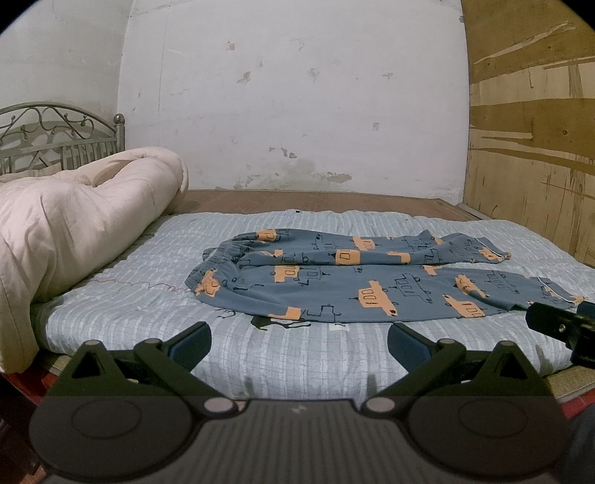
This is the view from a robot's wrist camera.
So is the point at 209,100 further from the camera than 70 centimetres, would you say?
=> yes
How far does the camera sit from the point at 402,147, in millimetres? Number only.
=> 1477
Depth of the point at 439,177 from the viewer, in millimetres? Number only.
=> 1514
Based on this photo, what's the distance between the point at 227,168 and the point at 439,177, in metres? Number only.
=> 1.322
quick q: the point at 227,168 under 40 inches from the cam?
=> no
